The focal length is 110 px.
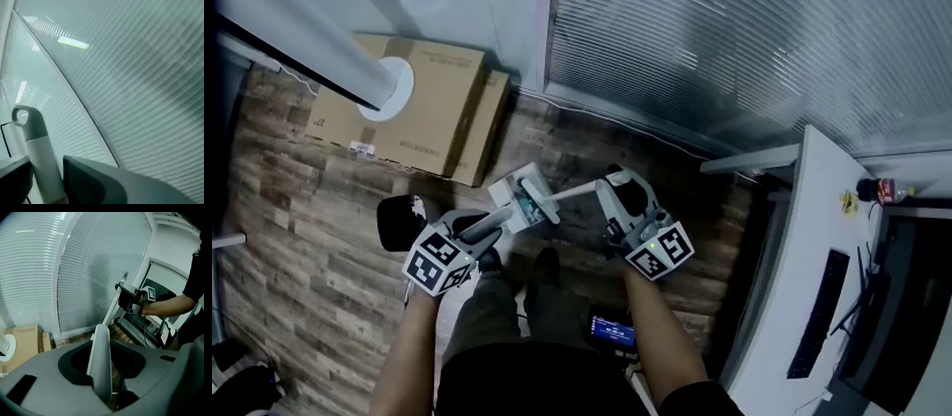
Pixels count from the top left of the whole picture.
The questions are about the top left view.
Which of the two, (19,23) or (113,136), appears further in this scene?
(19,23)

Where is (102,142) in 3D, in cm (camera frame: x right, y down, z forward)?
(1.2, 18.2, 49.7)

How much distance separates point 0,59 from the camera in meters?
0.99

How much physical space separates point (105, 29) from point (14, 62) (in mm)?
974

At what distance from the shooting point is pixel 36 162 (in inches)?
2.76

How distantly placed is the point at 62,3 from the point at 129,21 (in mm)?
386

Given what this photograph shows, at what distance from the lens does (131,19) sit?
1.171ft

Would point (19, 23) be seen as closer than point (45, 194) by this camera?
No

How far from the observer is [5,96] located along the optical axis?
3.697ft

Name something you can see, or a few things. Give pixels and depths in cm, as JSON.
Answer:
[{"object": "round brush handle", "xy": [42, 169], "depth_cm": 7.1}]

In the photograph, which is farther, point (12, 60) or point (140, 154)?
point (12, 60)

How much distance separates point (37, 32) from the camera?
0.59 metres

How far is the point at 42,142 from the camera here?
7.6 centimetres

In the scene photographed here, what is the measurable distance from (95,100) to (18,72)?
83.8 cm

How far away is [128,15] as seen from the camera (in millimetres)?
358

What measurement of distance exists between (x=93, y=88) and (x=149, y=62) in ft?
0.79

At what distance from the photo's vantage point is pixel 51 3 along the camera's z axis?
1.579 feet

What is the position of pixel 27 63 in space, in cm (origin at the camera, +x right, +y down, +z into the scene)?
(-57.8, -32.9, 70.5)
